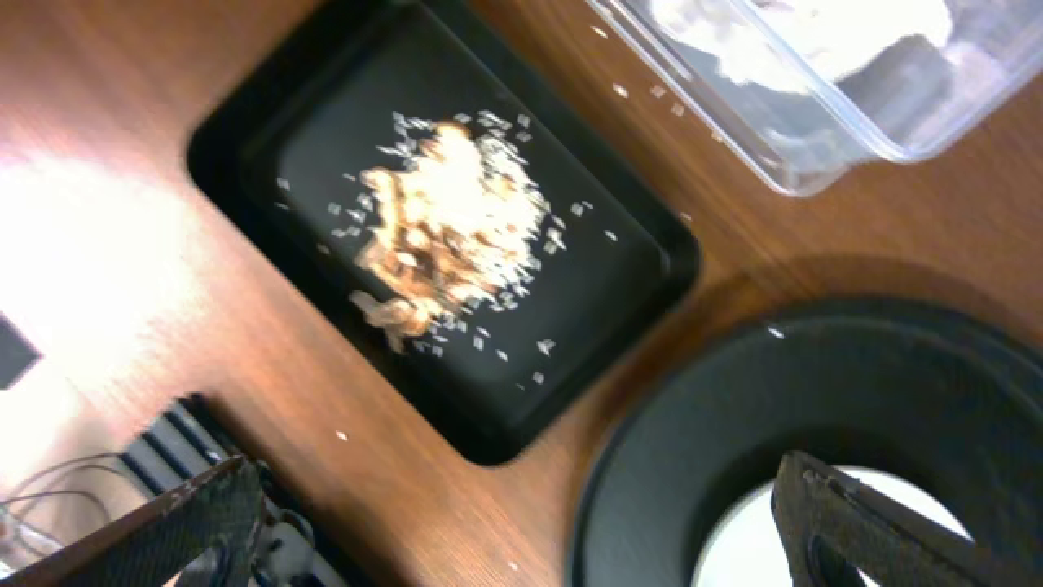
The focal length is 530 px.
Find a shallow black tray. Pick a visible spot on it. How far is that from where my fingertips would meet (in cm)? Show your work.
Where the fingertips would meet: at (517, 481), depth ≈ 9.5 cm
Shallow black tray: at (382, 57), depth ≈ 34.5 cm
Ahead = object depth - fingertip depth = 34.5 - 9.5 = 25.0 cm
Right of the fingertips ≈ -9.1 cm
Down from the fingertips ≈ -18.8 cm
Straight-line distance = sqrt(ahead^2 + right^2 + down^2) = sqrt(25.0^2 + (-9.1)^2 + (-18.8)^2) = 32.6 cm
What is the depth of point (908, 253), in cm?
34.5
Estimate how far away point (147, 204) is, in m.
0.350
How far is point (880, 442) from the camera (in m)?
0.345
